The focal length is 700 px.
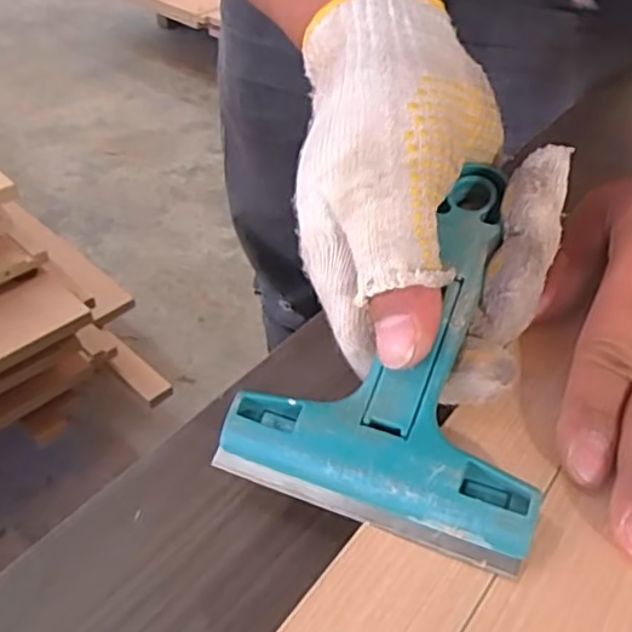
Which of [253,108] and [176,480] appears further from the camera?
[253,108]

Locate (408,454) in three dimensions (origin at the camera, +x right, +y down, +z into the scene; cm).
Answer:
(2.9, 4.4, 22.0)

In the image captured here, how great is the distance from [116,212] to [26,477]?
0.69m

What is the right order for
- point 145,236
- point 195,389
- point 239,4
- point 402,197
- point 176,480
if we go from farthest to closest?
1. point 145,236
2. point 195,389
3. point 239,4
4. point 176,480
5. point 402,197

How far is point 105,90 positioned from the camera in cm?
191.0

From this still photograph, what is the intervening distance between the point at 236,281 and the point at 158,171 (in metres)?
0.43

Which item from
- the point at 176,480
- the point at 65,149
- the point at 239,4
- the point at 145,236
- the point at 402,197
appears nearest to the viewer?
the point at 402,197

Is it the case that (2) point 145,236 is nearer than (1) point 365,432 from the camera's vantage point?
No

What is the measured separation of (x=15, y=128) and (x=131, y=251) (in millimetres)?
579

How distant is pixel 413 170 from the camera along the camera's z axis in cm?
22.5

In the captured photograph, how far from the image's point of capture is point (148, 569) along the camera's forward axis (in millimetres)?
225

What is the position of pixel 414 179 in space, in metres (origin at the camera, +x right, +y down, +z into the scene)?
(0.032, -0.044, 0.225)

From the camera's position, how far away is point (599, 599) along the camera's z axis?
0.20 metres

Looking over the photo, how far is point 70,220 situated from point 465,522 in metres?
1.40

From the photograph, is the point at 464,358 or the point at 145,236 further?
the point at 145,236

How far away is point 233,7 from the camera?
588mm

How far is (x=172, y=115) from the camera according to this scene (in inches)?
70.95

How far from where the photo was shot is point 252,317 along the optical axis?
1255 millimetres

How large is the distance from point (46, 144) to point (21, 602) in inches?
64.52

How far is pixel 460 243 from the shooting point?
0.839ft

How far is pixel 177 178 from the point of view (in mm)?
1566

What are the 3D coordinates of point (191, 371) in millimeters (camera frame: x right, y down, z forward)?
(-207, 92, 1160)

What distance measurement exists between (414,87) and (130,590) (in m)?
0.19
